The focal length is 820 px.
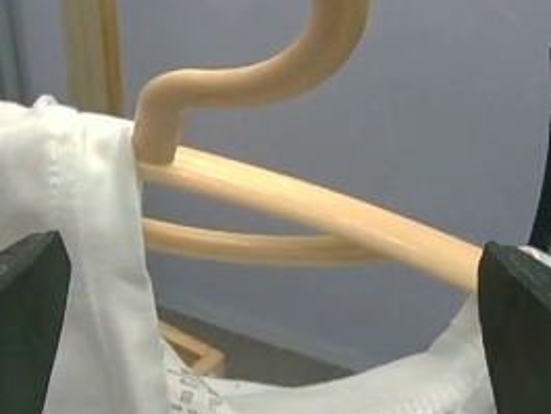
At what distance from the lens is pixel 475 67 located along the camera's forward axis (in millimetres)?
673

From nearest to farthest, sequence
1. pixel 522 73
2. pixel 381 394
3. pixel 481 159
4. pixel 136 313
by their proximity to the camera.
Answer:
pixel 136 313
pixel 381 394
pixel 522 73
pixel 481 159

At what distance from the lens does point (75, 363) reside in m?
0.177

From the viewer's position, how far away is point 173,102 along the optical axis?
0.159 metres

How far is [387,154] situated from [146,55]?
269 mm

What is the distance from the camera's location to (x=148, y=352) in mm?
179

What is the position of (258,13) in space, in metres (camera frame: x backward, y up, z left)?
(-0.745, 0.179, 0.015)

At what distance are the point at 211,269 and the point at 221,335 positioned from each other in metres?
0.088

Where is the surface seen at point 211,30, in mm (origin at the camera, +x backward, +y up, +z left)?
(-776, 170, 62)

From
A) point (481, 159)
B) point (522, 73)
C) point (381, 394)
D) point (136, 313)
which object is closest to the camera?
point (136, 313)

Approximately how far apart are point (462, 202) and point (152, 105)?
0.607m

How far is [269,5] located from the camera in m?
0.736

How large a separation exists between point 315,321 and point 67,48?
396 millimetres

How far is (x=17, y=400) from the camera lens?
0.411 ft

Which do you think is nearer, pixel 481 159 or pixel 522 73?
pixel 522 73

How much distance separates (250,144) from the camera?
0.813 metres

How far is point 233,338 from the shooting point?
849mm

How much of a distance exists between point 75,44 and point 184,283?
1.257ft

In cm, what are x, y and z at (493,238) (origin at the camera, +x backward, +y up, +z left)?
(-73.8, -2.8, -19.7)

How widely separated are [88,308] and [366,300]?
670mm

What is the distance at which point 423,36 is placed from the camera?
680 millimetres

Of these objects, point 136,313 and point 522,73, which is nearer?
point 136,313
